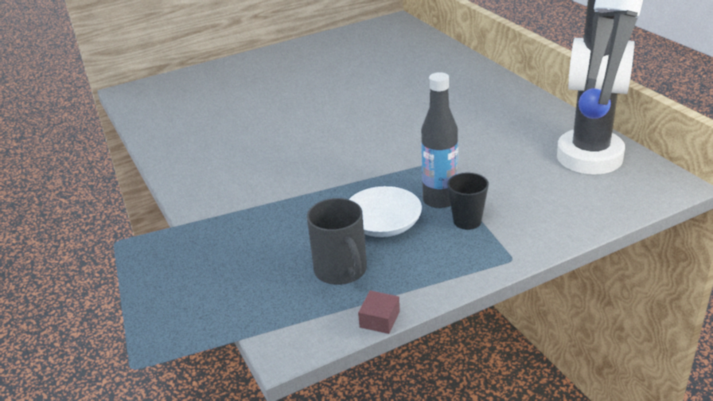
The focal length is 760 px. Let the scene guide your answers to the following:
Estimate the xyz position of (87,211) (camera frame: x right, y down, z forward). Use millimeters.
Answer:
(-952, 38, 2688)

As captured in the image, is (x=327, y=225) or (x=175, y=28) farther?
(x=175, y=28)

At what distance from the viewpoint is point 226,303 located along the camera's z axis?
3.718 ft

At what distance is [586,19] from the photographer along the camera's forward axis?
1.246 meters

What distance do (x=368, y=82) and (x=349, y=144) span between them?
10.86 inches

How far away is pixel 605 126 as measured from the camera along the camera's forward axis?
4.326 feet

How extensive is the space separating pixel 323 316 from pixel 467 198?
0.297 m

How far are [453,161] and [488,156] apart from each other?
7.63 inches

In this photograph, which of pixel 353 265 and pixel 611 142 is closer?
pixel 353 265

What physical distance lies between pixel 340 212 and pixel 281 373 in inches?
10.89

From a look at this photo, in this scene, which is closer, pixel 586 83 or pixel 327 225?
pixel 586 83

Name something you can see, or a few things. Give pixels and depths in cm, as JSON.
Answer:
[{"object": "block", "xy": [379, 312], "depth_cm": 105.3}, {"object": "mug", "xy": [337, 244], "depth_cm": 110.7}, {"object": "ball", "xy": [592, 104], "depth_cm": 99.5}, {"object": "bottle", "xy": [438, 144], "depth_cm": 122.5}]

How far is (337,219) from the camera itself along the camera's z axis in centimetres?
118.0

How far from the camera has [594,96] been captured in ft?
3.264

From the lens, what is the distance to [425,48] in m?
1.854

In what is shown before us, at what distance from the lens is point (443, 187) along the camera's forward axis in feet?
4.174

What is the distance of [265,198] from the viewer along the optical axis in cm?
135.8

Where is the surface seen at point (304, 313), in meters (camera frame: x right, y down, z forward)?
(-0.076, 0.165, 1.103)
